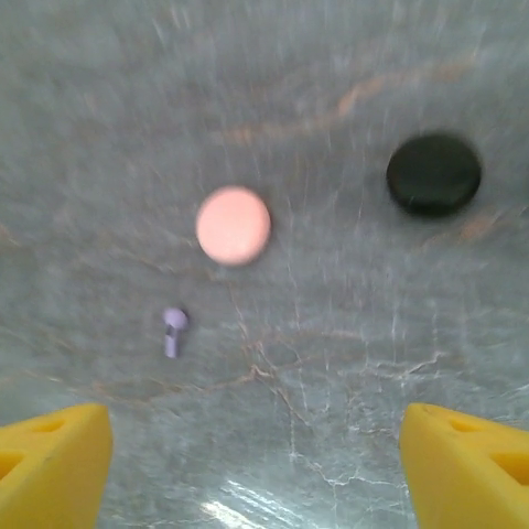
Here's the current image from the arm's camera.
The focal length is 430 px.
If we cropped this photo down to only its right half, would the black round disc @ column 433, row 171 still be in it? yes
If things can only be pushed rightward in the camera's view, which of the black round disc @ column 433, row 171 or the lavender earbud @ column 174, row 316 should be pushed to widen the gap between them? the black round disc
